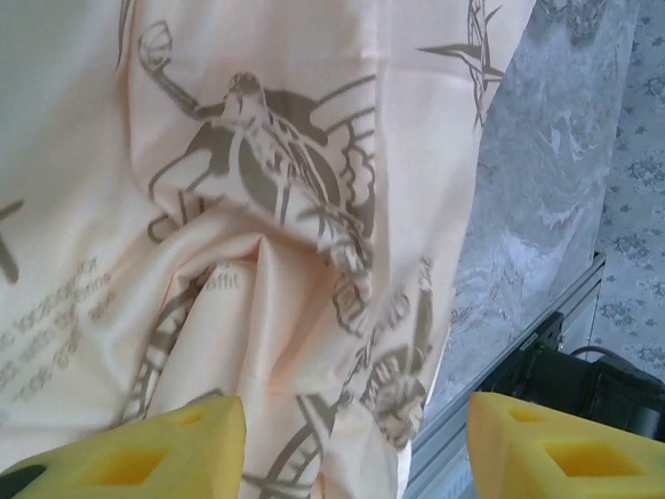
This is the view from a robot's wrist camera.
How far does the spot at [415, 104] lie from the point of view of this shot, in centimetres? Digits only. 18.1
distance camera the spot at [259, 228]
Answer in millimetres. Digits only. 145
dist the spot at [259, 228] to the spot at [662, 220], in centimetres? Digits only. 69.8
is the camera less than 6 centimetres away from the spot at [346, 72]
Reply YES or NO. NO
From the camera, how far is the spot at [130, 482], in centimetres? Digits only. 7.2
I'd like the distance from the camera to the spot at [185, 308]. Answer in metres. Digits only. 0.146
